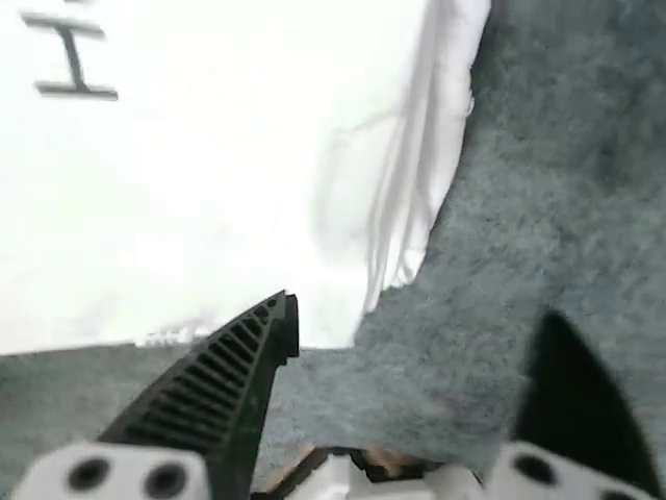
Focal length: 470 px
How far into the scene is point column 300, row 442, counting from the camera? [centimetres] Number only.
21.5
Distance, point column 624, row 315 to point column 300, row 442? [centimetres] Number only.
14.2
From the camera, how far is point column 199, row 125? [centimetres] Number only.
13.4
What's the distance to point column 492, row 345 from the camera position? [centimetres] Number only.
17.6
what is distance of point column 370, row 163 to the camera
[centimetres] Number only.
13.3
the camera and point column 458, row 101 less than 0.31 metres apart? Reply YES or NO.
YES
